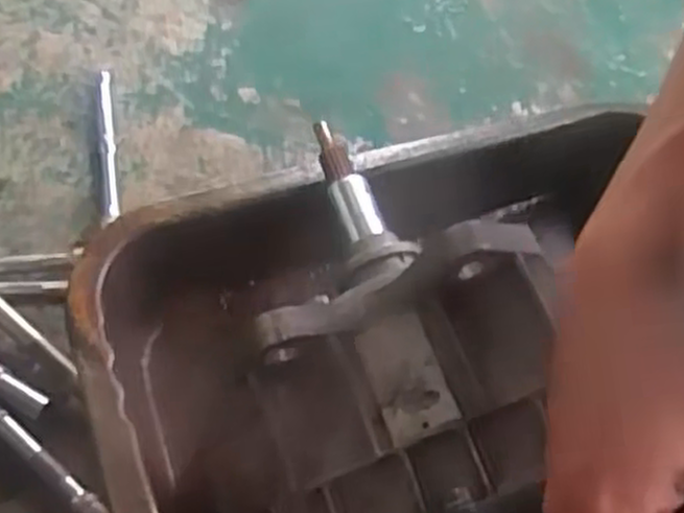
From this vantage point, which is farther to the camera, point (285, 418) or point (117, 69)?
point (117, 69)

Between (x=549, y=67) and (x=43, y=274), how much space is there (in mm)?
466

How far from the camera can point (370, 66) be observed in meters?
0.73

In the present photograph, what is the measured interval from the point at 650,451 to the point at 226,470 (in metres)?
0.22

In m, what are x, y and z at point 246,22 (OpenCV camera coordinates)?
(-0.085, -0.208, 0.748)

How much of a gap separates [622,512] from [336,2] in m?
0.60

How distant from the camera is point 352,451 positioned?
15.13 inches

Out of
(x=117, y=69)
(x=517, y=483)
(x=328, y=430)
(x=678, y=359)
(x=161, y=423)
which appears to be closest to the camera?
(x=678, y=359)

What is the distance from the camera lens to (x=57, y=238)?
0.62 m

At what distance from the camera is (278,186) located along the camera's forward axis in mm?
532

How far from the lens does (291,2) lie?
766 mm

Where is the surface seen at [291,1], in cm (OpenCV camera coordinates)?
(-4.6, -23.3, 76.8)

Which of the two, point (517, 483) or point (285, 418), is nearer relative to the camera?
point (517, 483)

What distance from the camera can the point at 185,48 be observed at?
0.73 metres

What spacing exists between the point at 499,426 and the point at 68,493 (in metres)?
0.29

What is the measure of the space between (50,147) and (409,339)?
0.40m

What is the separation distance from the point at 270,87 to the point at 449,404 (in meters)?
0.41

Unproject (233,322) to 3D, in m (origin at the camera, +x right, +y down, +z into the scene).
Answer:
(-0.076, 0.046, 0.581)

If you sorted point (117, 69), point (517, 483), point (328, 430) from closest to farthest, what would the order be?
point (517, 483), point (328, 430), point (117, 69)

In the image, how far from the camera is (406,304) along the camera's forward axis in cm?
40.5

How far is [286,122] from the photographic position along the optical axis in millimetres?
701

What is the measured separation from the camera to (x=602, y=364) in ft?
0.95

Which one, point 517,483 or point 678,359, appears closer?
point 678,359
